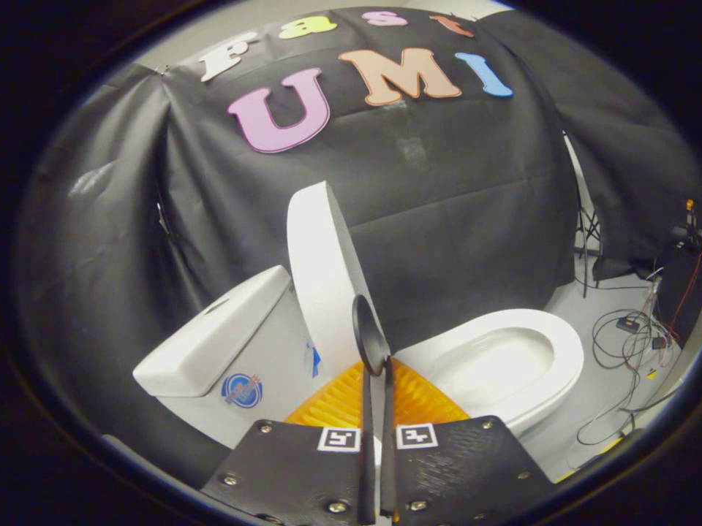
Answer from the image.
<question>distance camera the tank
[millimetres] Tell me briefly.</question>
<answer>Depth: 178 mm.</answer>
